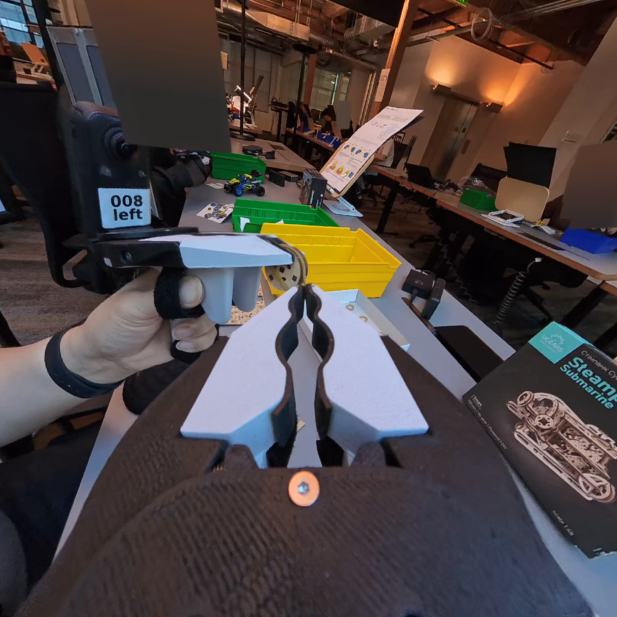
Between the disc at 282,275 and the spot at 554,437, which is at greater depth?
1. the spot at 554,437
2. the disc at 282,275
1
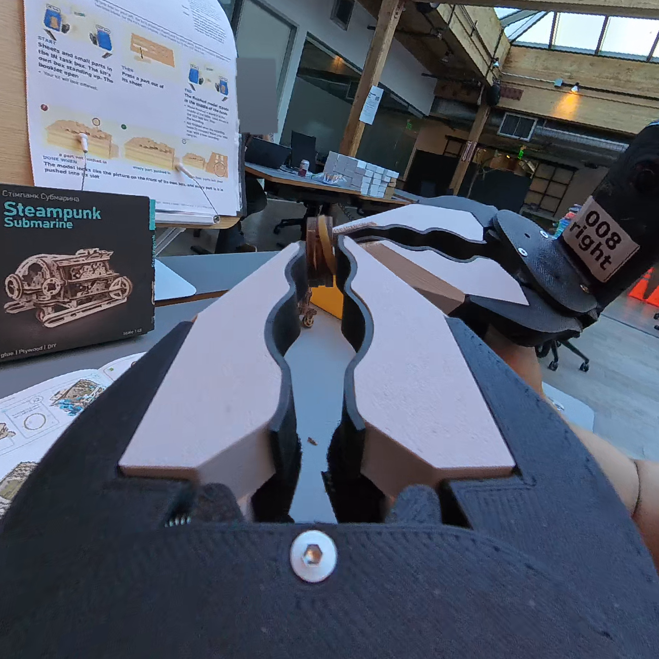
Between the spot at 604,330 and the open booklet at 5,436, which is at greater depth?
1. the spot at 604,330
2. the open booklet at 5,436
1
